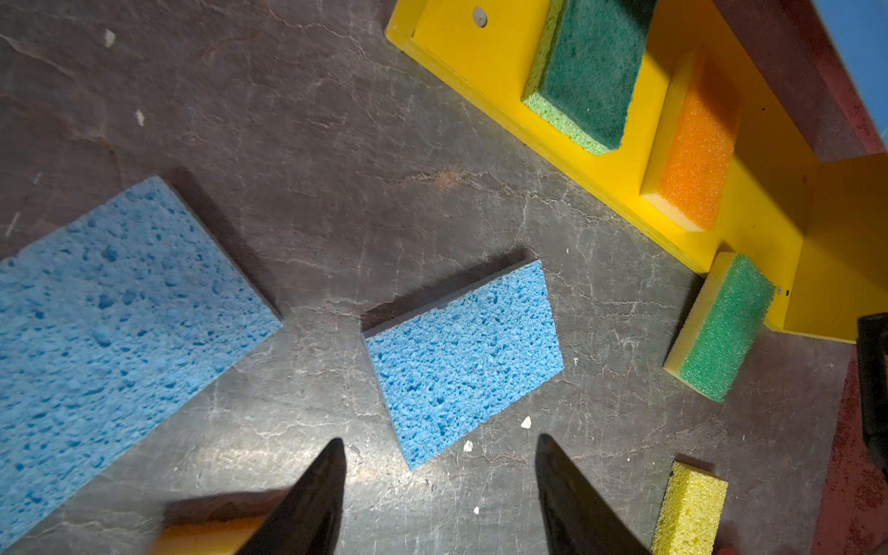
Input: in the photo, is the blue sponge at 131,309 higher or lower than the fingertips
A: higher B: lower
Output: A: higher
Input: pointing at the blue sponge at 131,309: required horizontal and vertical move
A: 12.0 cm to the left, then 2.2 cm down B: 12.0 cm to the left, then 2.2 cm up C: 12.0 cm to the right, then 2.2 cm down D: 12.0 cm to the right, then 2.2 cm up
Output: B: 12.0 cm to the left, then 2.2 cm up
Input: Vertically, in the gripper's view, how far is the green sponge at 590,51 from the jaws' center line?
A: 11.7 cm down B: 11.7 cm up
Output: B: 11.7 cm up
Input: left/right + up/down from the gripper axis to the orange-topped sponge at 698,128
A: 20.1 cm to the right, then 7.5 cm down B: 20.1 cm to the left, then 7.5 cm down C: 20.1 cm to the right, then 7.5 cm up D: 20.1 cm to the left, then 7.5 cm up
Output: C: 20.1 cm to the right, then 7.5 cm up
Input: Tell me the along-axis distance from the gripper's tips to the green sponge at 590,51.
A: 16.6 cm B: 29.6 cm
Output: A: 16.6 cm
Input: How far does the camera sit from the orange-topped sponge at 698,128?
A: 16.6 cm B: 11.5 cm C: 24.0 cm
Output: C: 24.0 cm
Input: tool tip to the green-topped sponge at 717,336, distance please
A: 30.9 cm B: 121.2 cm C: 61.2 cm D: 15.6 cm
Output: A: 30.9 cm
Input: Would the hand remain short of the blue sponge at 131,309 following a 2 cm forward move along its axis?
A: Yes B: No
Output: A: Yes
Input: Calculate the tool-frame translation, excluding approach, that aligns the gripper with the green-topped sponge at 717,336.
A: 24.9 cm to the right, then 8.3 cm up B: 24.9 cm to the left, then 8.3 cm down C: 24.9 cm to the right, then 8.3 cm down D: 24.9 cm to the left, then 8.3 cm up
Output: C: 24.9 cm to the right, then 8.3 cm down
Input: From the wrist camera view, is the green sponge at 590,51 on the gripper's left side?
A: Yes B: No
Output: B: No
